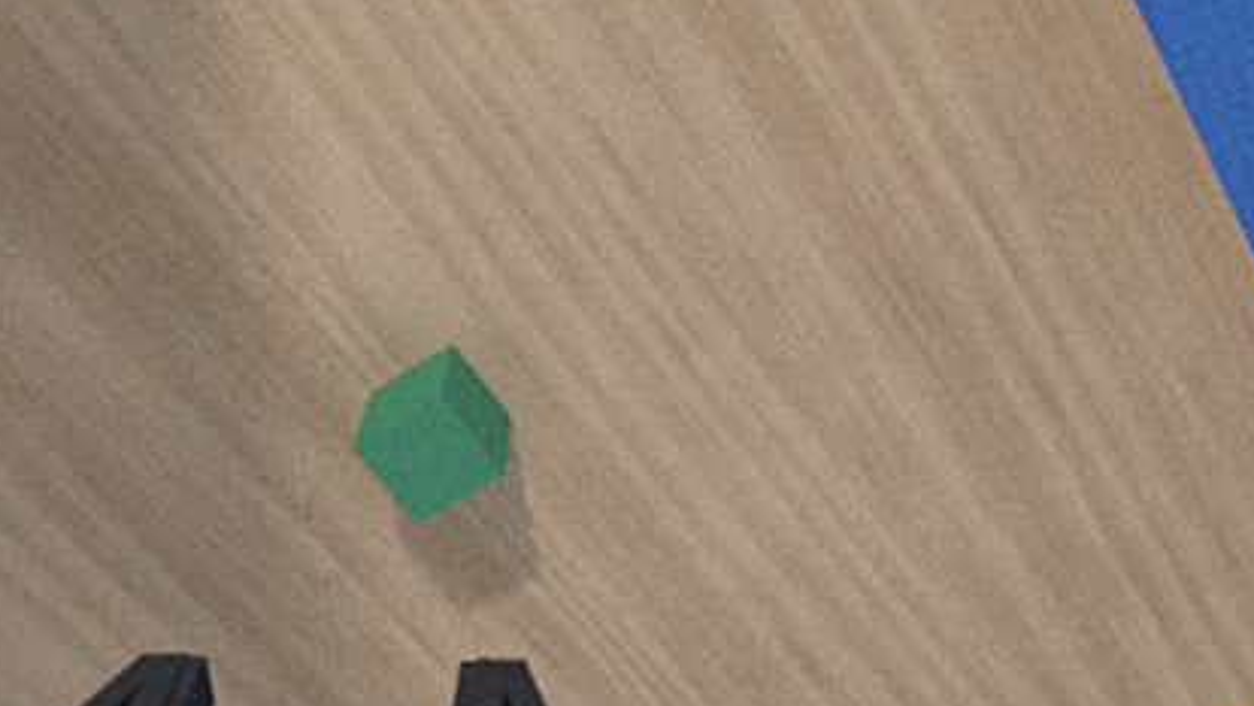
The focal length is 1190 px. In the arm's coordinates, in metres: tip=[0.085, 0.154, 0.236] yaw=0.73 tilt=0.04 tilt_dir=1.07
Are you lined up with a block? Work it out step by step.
Block: pixel (434, 434)
Spot straight below the gripper: (491, 102)
Offset right in the image ≈ -0.015 m
Offset up in the image ≈ -0.080 m
Image right, in the arm's axes = (cos(yaw), sin(yaw)) = (cos(0.73), sin(0.73)) = (0.745, 0.667)
Image up, in the arm's axes = (-sin(yaw), cos(yaw)) = (-0.667, 0.745)
Move = offset right × image right + offset up × image up = -0.015 × (0.745, 0.667) + (-0.080) × (-0.667, 0.745) = (0.042, -0.070) m
Target = tip + move = (0.085, 0.154) + (0.042, -0.070) = (0.127, 0.084) m
Distance to move = √(0.042² + (-0.070)²) = 0.082 m
Lined up (within 0.02 m)? 0.082 ≥ 0.02, so no
